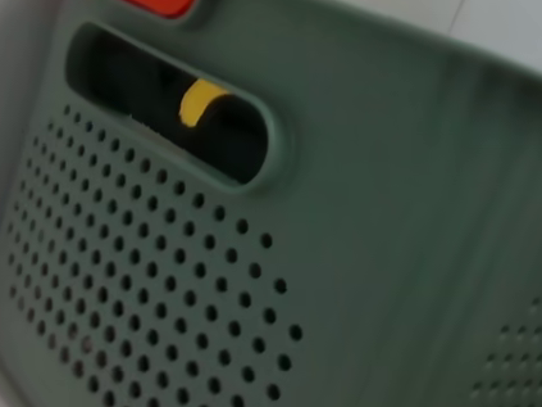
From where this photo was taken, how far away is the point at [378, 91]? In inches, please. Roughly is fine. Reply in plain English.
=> The photo places the point at [378, 91] at a depth of 9 inches.
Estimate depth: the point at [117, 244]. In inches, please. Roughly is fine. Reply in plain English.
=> Looking through the camera, the point at [117, 244] is about 12 inches away.
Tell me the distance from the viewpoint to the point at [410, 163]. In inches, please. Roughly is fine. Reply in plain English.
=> The point at [410, 163] appears at a camera distance of 9 inches.
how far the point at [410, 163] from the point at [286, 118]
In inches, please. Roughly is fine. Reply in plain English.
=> The point at [286, 118] lies at a distance from the point at [410, 163] of about 2 inches.
